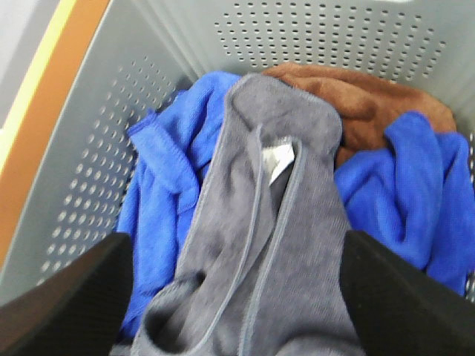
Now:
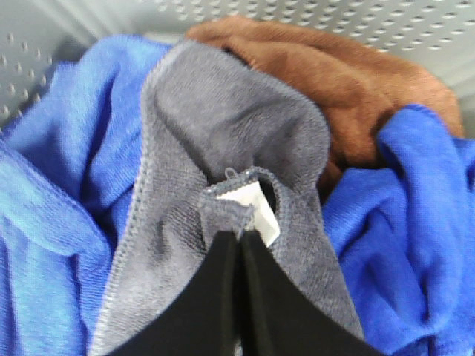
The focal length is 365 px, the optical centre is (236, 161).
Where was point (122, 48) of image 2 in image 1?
[216, 78]
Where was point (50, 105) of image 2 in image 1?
[174, 107]
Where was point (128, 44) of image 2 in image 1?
[219, 75]
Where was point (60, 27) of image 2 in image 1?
[182, 69]
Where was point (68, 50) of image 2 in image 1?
[184, 84]
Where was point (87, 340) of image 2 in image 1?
[177, 252]
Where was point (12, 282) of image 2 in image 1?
[139, 209]
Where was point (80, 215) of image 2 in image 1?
[184, 165]
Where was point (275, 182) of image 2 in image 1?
[300, 143]
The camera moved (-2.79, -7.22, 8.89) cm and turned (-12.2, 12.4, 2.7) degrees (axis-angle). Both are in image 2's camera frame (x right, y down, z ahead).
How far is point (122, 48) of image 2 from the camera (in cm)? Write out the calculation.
In image 1: (216, 78)
Lens distortion: small
Without the rotation = (216, 78) rotated by (12.2, -12.4, -2.7) degrees = (123, -12)
Disparity in y = -12 - 48 = -60 px
Pixels from centre = -12 - 161 = -173 px
Depth = (focal length * move down - pixels from centre * move ahead) / disparity = (365 * (-7.22) - (-173) * 8.89) / (-60) = (-2635.3 - (-1537.97)) / (-60) = -1097.33 / (-60) = 18.3 cm
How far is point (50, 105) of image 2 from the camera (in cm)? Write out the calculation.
In image 1: (174, 107)
Lens distortion: small
Without the rotation = (174, 107) rotated by (12.2, -12.4, -2.7) degrees = (77, 22)
Disparity in y = 22 - 105 = -83 px
Pixels from centre = 22 - 161 = -139 px
Depth = (focal length * move down - pixels from centre * move ahead) / disparity = (365 * (-7.22) - (-139) * 8.89) / (-83) = (-2635.3 - (-1235.71)) / (-83) = -1399.59 / (-83) = 16.9 cm
